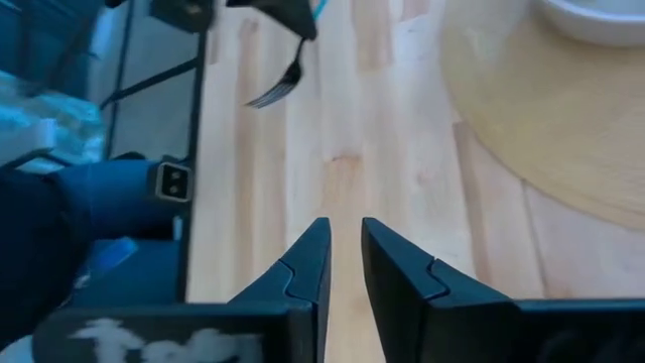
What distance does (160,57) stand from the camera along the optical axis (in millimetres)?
2009

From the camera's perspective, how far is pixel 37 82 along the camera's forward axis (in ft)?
6.455

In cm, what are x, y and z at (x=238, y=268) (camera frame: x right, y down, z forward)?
(-9.4, 9.9, 36.6)

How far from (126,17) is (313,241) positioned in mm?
2951

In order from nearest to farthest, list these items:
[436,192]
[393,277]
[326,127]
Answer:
[393,277]
[436,192]
[326,127]

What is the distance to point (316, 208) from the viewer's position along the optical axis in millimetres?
339

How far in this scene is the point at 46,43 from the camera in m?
2.127

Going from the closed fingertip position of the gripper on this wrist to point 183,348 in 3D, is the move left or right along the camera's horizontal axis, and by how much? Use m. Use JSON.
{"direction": "left", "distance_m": 0.025}

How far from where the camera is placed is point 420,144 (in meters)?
0.306

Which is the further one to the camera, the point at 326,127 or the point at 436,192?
the point at 326,127

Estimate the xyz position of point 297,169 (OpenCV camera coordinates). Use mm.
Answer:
(-28, -12, 362)

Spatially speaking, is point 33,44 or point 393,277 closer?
point 393,277

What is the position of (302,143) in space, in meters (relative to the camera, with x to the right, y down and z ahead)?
(-0.022, -0.041, 0.368)

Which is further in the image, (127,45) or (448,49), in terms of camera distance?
(127,45)

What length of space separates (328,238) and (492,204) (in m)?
0.225

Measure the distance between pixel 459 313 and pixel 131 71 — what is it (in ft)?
8.359

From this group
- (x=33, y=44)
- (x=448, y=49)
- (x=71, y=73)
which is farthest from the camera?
(x=71, y=73)

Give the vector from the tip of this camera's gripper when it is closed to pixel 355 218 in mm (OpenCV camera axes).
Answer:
(21, 18, 209)

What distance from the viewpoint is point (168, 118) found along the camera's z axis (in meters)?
1.809

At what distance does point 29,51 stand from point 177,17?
2574mm

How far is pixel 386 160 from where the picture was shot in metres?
0.318

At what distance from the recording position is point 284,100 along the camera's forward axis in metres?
0.395

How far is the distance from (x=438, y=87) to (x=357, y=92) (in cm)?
8.4

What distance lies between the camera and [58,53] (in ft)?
7.129

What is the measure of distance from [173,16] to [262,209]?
21.3 centimetres

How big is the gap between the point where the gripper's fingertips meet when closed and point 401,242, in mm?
26

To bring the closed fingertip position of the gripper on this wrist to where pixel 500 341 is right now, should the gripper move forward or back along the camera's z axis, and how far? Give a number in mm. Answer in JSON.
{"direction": "back", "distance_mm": 68}
